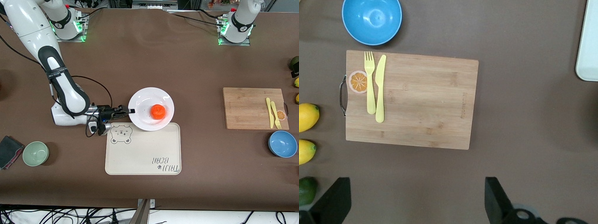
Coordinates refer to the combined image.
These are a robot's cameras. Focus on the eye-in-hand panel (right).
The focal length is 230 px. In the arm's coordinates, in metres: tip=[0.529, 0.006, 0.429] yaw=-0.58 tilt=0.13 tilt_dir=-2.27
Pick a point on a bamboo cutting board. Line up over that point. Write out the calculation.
Bamboo cutting board: at (419, 100)
Going straight down, the gripper lands at: (430, 84)
Error right in the image ≈ -0.030 m
Error up in the image ≈ -0.039 m
Image right, in the arm's axes = (cos(yaw), sin(yaw)) = (cos(-0.58), sin(-0.58)) = (0.836, -0.548)
Image up, in the arm's axes = (-sin(yaw), cos(yaw)) = (0.548, 0.836)
Move = error right × image right + error up × image up = -0.030 × (0.836, -0.548) + (-0.039) × (0.548, 0.836) = (-0.046, -0.016) m
Target = tip + move = (0.529, 0.006) + (-0.046, -0.016) = (0.483, -0.010) m
Length of the move = √((-0.046)² + (-0.016)²) = 0.049 m
Lined up to begin with (within 0.02 m)? 0.049 ≥ 0.02, so no
